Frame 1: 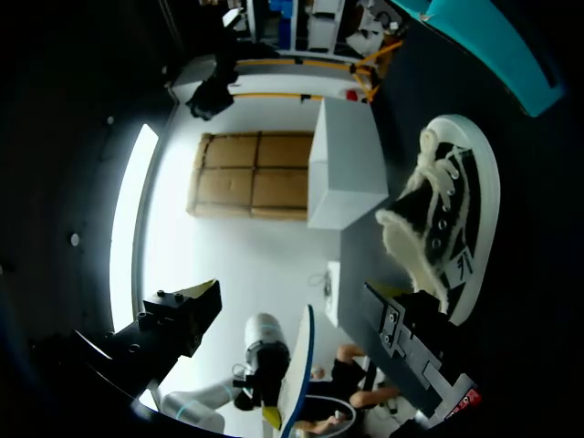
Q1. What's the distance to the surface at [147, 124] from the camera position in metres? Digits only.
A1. 1.3

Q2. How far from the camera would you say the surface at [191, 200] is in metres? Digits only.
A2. 1.5

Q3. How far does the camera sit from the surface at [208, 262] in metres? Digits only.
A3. 1.5

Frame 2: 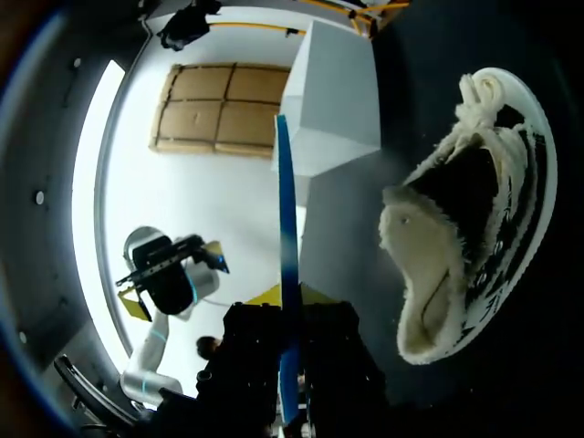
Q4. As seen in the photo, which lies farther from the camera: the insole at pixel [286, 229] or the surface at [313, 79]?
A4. surface at [313, 79]

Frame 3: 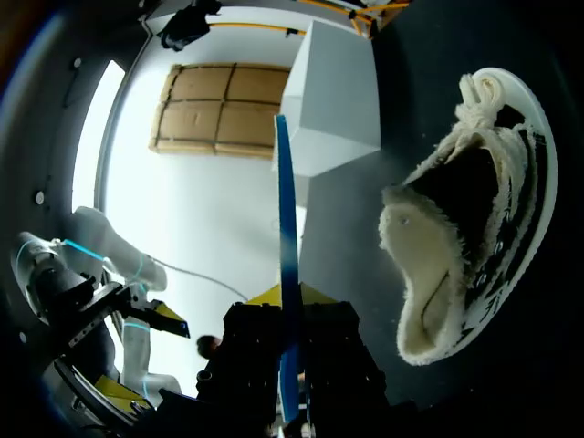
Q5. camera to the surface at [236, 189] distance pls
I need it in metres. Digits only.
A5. 1.4

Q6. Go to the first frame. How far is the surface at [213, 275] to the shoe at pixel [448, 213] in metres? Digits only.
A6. 1.7

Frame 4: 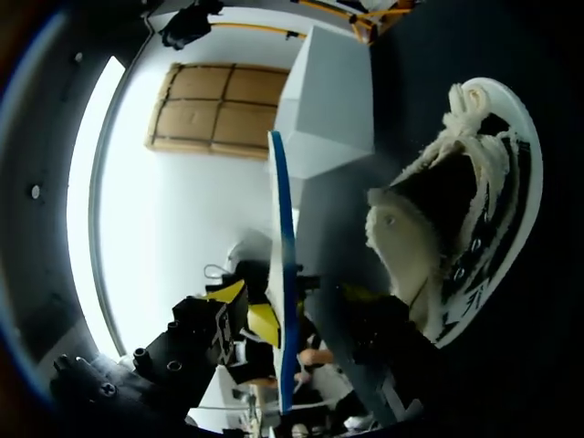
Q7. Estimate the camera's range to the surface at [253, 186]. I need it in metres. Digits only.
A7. 1.4

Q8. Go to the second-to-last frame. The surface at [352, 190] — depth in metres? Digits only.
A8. 0.4

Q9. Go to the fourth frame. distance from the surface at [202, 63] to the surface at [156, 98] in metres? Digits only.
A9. 0.5

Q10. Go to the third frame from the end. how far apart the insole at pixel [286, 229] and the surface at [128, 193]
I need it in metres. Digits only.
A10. 1.8

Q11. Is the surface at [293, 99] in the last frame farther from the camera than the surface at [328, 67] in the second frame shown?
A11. yes

